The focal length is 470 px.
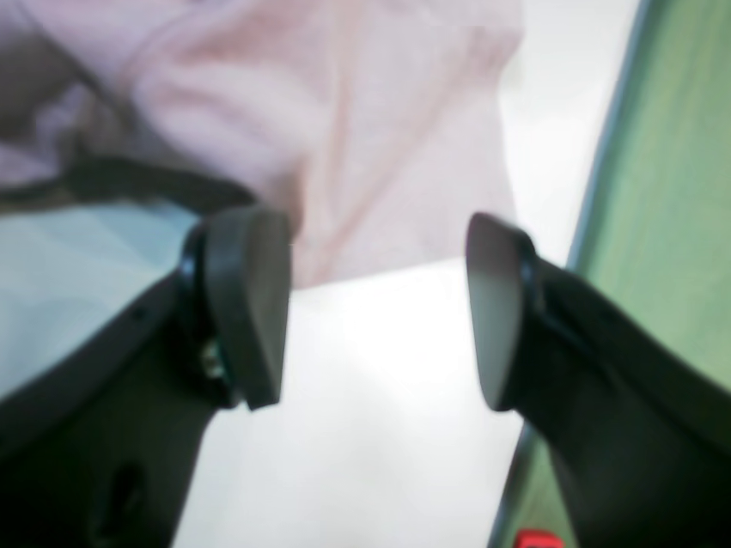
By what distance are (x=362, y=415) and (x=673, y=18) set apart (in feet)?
0.819

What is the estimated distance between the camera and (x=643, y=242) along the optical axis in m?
0.246

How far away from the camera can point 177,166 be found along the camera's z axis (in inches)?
6.28

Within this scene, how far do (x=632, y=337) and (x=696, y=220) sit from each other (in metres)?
0.243

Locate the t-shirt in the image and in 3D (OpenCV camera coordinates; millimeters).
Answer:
(342, 99), at (-9, -67, 181)

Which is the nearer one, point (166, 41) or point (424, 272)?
point (166, 41)

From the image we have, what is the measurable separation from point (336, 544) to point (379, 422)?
5.7 centimetres

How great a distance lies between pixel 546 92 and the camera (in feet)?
0.712

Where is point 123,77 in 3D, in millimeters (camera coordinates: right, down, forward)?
(-73, -59, 144)

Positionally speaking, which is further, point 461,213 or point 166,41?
point 461,213

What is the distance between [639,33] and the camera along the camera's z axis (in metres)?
0.233

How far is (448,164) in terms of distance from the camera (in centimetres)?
20.2

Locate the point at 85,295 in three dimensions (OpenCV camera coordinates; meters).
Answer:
(-0.092, 0.007, 0.157)

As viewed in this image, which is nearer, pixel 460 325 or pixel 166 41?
pixel 166 41

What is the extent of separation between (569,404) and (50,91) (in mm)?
165

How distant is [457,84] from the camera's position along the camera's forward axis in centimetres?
20.0

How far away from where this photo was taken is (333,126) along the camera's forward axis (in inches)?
7.09

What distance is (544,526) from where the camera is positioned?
241 mm
